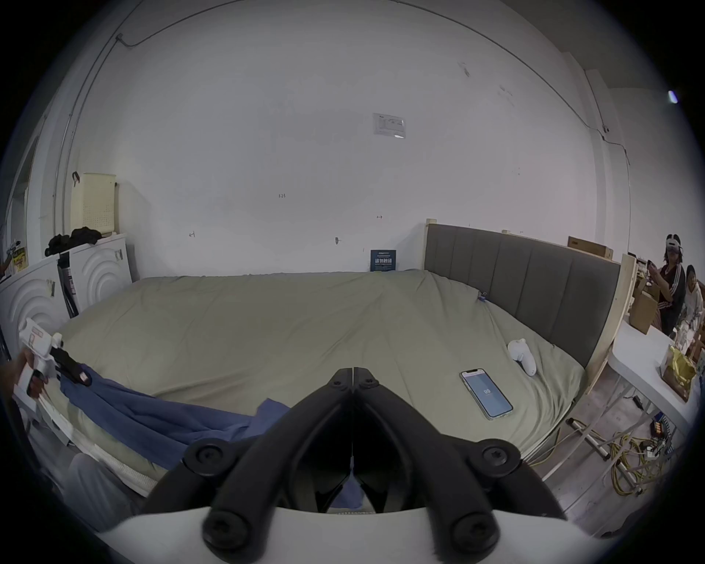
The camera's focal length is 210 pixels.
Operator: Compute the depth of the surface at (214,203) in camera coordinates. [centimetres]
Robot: approximately 107.3 centimetres
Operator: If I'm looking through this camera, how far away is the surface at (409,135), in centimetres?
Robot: approximately 114.7 centimetres
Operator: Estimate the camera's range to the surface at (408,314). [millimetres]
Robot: approximately 700 millimetres
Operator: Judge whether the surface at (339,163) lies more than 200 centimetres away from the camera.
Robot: no
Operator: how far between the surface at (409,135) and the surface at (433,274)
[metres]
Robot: approximately 0.947 metres
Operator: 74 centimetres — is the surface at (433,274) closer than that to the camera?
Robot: no
